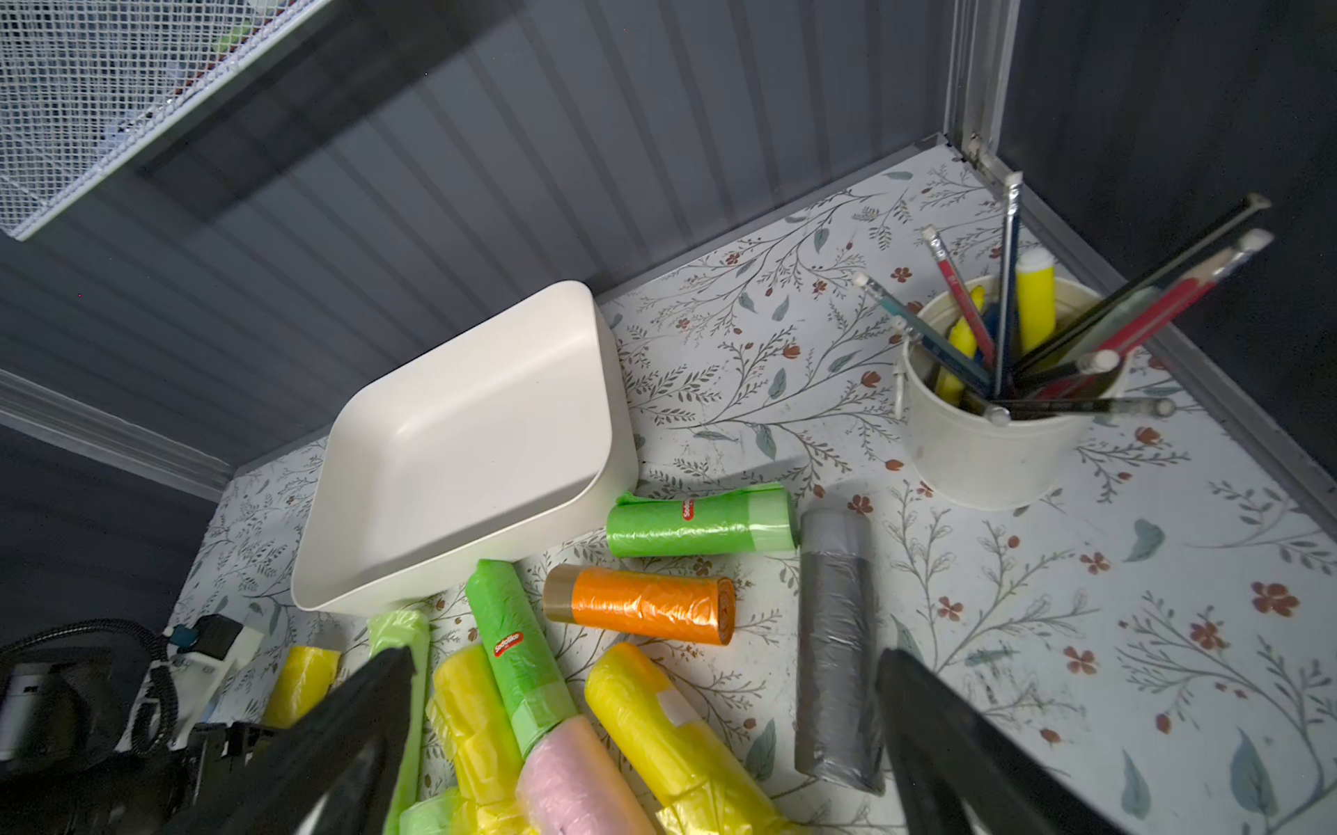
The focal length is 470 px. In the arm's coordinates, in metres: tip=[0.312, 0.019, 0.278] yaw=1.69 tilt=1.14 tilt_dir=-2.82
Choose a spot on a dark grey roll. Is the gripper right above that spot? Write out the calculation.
Dark grey roll: at (838, 735)
Spot straight below the gripper: (815, 744)
Offset right in the image ≈ 0.014 m
Offset up in the image ≈ 0.003 m
Image right, in the arm's axes = (cos(yaw), sin(yaw)) = (cos(1.69), sin(1.69)) = (-0.119, 0.993)
Image up, in the arm's axes = (-sin(yaw), cos(yaw)) = (-0.993, -0.119)
Move = offset right · image right + offset up · image up = 0.014 · (-0.119, 0.993) + 0.003 · (-0.993, -0.119) = (-0.005, 0.014) m
New position = tip + move = (0.312, 0.019) + (-0.005, 0.014) = (0.307, 0.033) m
Length of the move = √((-0.005)² + 0.014²) = 0.015 m
Lined up (within 0.02 m)? 0.015 < 0.02, so yes
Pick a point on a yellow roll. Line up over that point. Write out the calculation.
Yellow roll: at (712, 798)
Spot straight below the gripper: (815, 744)
Offset right in the image ≈ -0.059 m
Offset up in the image ≈ -0.023 m
Image right, in the arm's axes = (cos(yaw), sin(yaw)) = (cos(1.69), sin(1.69)) = (-0.119, 0.993)
Image up, in the arm's axes = (-sin(yaw), cos(yaw)) = (-0.993, -0.119)
Move = offset right · image right + offset up · image up = -0.059 · (-0.119, 0.993) + (-0.023) · (-0.993, -0.119) = (0.030, -0.056) m
New position = tip + move = (0.312, 0.019) + (0.030, -0.056) = (0.342, -0.037) m
Length of the move = √(0.030² + (-0.056)²) = 0.064 m
Lined up before the move (within 0.02 m)? 0.064 ≥ 0.02, so no
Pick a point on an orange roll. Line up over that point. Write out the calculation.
Orange roll: at (624, 601)
Spot straight below the gripper: (815, 744)
Offset right in the image ≈ -0.120 m
Offset up in the image ≈ 0.084 m
Image right, in the arm's axes = (cos(yaw), sin(yaw)) = (cos(1.69), sin(1.69)) = (-0.119, 0.993)
Image up, in the arm's axes = (-sin(yaw), cos(yaw)) = (-0.993, -0.119)
Move = offset right · image right + offset up · image up = -0.120 · (-0.119, 0.993) + 0.084 · (-0.993, -0.119) = (-0.069, -0.129) m
New position = tip + move = (0.312, 0.019) + (-0.069, -0.129) = (0.243, -0.110) m
Length of the move = √((-0.069)² + (-0.129)²) = 0.146 m
Lined up before the move (within 0.02 m)? 0.146 ≥ 0.02, so no
